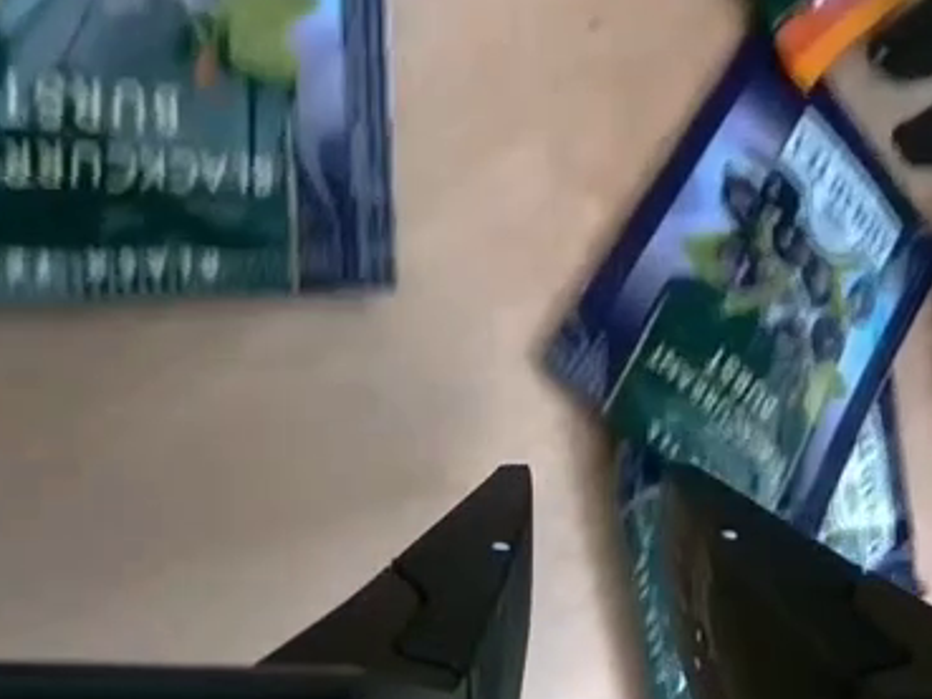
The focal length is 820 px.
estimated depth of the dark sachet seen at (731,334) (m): 0.134
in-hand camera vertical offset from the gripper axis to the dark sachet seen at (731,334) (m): up by 0.013
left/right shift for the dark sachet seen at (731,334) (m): right by 0.028
